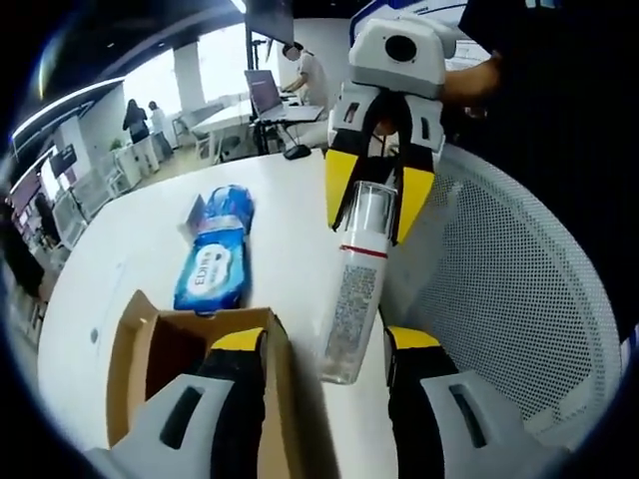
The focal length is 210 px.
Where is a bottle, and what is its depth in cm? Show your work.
Pixel: (364, 246)
Edges: (339, 279), (381, 288)
Apparent size = √((381 − 339)² + (288 − 279)²) = 43 px
Actual size ≈ 2.3 cm
Distance = focal length × actual size ÷ apparent size = 210 × 2.3 ÷ 43 = 11.2 cm
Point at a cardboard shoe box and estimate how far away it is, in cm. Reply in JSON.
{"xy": [176, 338], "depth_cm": 19.4}
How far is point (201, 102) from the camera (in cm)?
341.4
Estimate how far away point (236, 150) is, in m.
2.176
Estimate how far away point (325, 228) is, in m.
0.417
